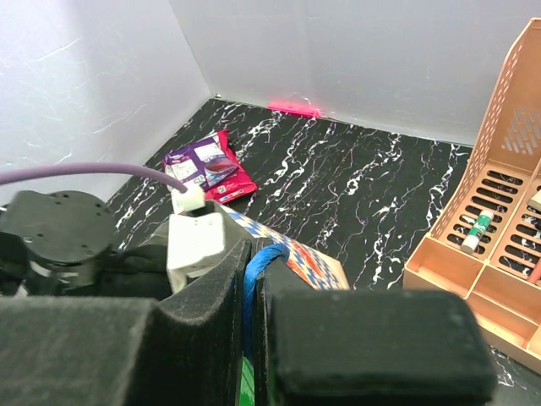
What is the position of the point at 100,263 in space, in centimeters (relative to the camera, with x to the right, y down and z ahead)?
(-12.2, 4.1, 23.6)

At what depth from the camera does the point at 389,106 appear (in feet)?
2.406

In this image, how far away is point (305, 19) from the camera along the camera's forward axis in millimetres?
696

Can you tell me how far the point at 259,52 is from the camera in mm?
830

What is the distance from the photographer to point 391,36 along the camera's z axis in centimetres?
62.4

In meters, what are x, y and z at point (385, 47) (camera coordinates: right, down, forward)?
(0.223, -0.309, 0.645)

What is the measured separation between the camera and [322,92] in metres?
0.810

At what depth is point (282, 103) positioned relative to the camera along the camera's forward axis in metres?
0.910

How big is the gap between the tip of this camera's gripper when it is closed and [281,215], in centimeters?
53.5

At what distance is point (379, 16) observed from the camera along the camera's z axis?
2.003 ft

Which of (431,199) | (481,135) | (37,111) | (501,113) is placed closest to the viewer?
(481,135)

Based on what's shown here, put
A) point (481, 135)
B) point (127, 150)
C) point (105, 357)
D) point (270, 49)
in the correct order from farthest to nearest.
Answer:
point (127, 150) > point (270, 49) > point (481, 135) > point (105, 357)

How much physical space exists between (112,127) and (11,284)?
0.685 m

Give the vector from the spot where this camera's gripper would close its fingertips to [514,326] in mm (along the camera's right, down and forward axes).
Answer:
(318, 137, 269)

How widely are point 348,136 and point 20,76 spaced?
2.304ft

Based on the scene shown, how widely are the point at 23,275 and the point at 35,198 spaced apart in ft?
0.205

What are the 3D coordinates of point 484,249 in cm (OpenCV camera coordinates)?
(34.4, 7.0, 52.9)

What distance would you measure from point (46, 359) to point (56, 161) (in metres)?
0.881

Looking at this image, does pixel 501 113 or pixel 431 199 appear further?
pixel 431 199

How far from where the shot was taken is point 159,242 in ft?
1.048

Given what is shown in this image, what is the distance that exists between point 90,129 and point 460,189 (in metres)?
0.805

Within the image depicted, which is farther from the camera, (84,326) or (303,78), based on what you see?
(303,78)

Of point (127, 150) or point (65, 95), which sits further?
point (127, 150)

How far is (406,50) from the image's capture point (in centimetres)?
62.6

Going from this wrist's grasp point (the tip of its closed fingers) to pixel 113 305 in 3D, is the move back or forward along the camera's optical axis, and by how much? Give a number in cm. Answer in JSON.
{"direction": "back", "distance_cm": 11.5}

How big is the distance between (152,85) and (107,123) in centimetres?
16.3

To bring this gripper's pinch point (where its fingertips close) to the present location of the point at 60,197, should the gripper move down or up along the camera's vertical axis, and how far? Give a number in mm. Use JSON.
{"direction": "up", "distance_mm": 23}
